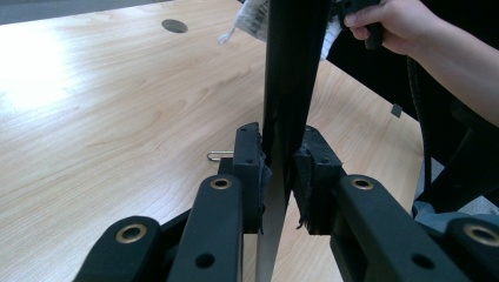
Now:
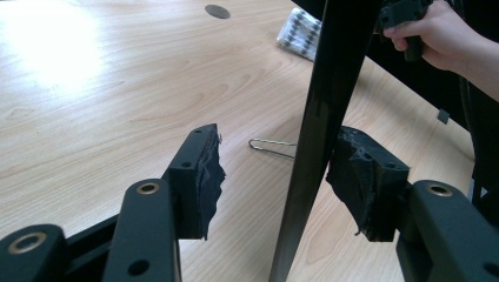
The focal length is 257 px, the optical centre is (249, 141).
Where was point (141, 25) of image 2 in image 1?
[96, 46]
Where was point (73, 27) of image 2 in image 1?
[22, 55]
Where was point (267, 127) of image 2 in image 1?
[226, 138]
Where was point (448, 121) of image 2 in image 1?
[401, 114]
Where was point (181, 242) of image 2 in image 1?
hidden
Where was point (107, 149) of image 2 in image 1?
[64, 177]
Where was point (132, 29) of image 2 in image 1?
[86, 52]
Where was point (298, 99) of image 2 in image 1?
[256, 107]
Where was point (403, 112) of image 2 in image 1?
[358, 110]
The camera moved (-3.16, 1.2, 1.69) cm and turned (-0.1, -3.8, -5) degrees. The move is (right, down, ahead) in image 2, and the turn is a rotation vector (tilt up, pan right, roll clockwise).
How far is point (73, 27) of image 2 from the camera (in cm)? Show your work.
Same point in image 1: (22, 55)
Lens distortion: small
With the camera's turn undone = (22, 55) rotated by (0.1, 3.8, 5) degrees = (58, 41)
Shift in x = 58 - 73 = -15 px
Pixels from centre = 58 - 249 = -191 px
Depth = (focal length · move right - pixels from centre · move ahead) / shift = (257 · (-3.16) - (-191) · 1.69) / (-15) = (-812.12 - (-322.79)) / (-15) = -489.33 / (-15) = 32.6 cm
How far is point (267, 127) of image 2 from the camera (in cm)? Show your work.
Same point in image 1: (226, 138)
Lens distortion: small
With the camera's turn undone = (226, 138) rotated by (0.1, 3.8, 5) degrees = (243, 136)
Shift in x = 243 - 267 = -24 px
Pixels from centre = 243 - 249 = -6 px
Depth = (focal length · move right - pixels from centre · move ahead) / shift = (257 · (-3.16) - (-6) · 1.69) / (-24) = (-812.12 - (-10.14)) / (-24) = -801.98 / (-24) = 33.4 cm
